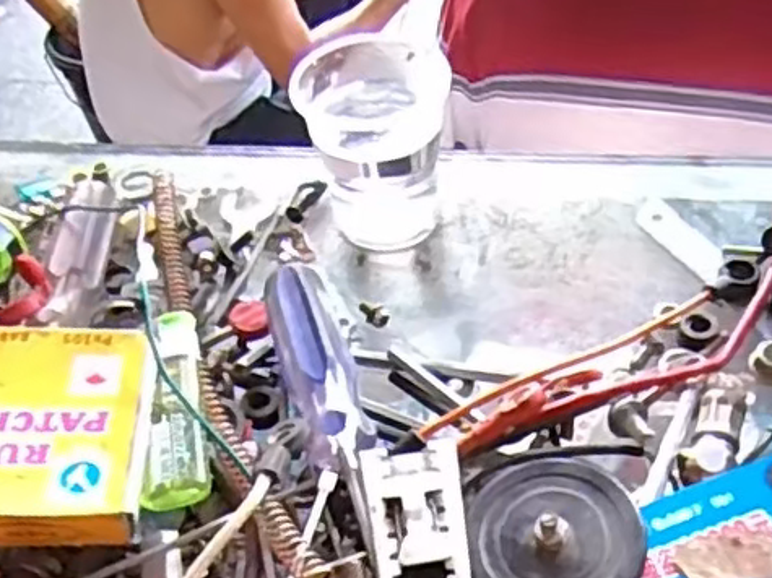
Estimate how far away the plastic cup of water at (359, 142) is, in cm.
41.5
